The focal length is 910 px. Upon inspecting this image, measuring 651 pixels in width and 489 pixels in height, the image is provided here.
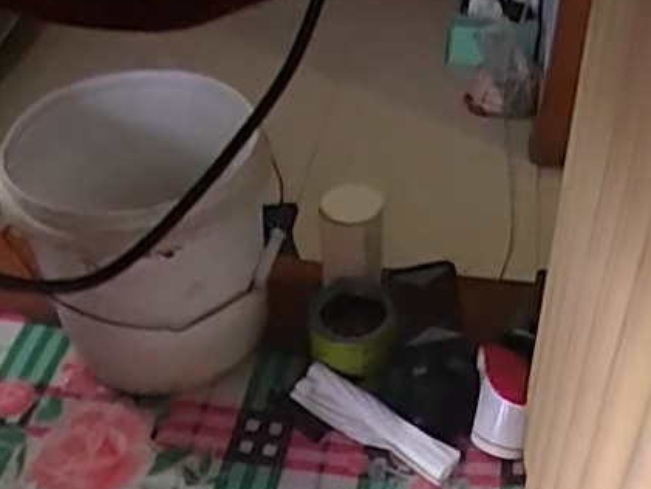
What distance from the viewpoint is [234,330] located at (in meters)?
0.932

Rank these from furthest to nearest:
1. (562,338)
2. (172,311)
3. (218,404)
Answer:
(218,404) > (172,311) > (562,338)

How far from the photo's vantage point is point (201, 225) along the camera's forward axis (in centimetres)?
81.6

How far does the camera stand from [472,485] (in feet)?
2.861

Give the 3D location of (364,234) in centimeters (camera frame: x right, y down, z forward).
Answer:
(4.2, -1.1, 97.9)

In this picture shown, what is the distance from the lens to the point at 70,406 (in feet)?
3.137

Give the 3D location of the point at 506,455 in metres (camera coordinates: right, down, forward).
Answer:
(0.168, 0.196, 0.835)

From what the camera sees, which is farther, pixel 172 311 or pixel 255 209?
pixel 255 209

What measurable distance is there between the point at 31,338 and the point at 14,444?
0.134m

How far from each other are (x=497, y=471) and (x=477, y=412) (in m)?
0.059

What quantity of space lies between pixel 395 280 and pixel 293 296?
17.2 centimetres

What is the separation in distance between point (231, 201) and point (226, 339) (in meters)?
0.144

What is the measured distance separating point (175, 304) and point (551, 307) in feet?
1.300

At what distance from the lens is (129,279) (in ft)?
2.739

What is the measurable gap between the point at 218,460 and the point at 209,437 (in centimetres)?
2.8

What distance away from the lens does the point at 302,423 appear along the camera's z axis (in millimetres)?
939

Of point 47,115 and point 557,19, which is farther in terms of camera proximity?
point 557,19

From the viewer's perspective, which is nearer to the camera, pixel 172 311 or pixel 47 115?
pixel 172 311

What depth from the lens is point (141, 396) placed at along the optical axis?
959 millimetres

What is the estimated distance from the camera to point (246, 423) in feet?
3.082

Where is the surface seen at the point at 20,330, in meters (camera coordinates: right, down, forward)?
(-0.337, 0.095, 1.026)

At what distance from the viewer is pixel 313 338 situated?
3.191ft

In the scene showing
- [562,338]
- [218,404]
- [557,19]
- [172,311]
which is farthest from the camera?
[557,19]
